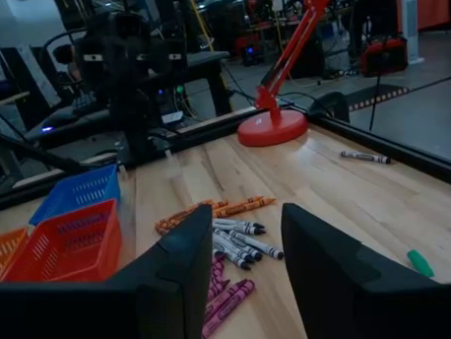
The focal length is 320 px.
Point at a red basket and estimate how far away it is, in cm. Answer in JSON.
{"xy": [69, 251], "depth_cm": 44.7}
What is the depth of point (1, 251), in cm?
43.5
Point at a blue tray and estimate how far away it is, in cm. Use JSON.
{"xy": [91, 187], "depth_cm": 58.7}
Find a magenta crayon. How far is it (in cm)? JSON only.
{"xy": [244, 291], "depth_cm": 30.3}
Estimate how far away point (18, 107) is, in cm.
312.0
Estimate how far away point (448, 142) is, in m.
1.947
